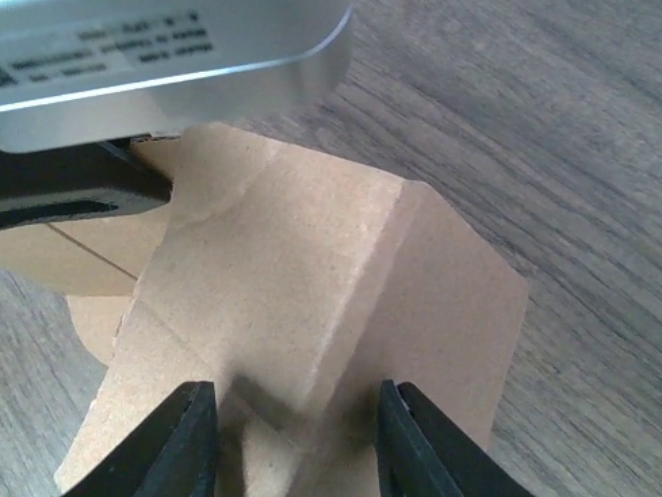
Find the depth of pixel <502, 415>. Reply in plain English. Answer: The camera is separated from pixel <502, 415> by 23.3 cm.
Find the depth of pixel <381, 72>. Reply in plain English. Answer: The camera is separated from pixel <381, 72> by 28.5 cm.
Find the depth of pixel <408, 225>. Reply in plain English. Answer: The camera is separated from pixel <408, 225> by 9.3 cm.
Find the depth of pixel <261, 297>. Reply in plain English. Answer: The camera is separated from pixel <261, 297> by 10.1 cm.
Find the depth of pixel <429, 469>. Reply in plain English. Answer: The camera is separated from pixel <429, 469> by 6.8 cm.
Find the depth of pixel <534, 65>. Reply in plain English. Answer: The camera is separated from pixel <534, 65> by 27.0 cm.
